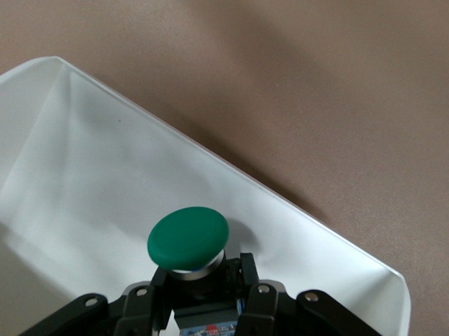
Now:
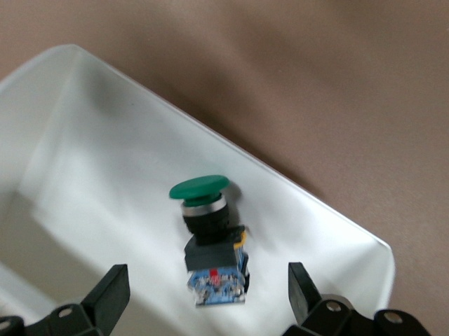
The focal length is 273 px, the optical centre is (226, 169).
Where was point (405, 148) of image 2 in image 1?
[410, 165]
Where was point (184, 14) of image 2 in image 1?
[176, 27]
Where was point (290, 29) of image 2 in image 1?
[287, 43]
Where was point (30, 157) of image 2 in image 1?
[5, 177]
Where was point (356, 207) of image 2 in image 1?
[360, 229]
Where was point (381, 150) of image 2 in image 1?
[385, 167]
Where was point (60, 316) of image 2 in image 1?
on the gripper
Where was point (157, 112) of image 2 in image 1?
[145, 128]
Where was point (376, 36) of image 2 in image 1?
[376, 49]
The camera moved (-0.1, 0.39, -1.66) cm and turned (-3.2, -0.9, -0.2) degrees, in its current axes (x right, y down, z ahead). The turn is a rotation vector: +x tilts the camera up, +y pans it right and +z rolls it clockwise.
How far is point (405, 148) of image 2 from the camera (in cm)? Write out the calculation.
Match in image 1: (410, 165)
Lens distortion: small
Without the rotation = (410, 165) rotated by (3.2, 0.9, 0.2) degrees = (417, 150)
Disparity in x = 417 − 405 = 12 px
Pixels from centre = 417 − 226 = 191 px
Depth = (focal length × move right − pixels from centre × move ahead) / disparity = (273 × (-0.1) − 191 × (-1.66)) / 12 = (-27.3 − (-317.06)) / 12 = 289.76 / 12 = 24.1 cm
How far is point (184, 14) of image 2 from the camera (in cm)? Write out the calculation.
Match in image 1: (176, 27)
Lens distortion: small
Without the rotation = (176, 27) rotated by (3.2, 0.9, 0.2) degrees = (179, 7)
Disparity in y = 7 − 14 = -7 px, too small to triangulate
Depth by eye ≈ 25.6 cm
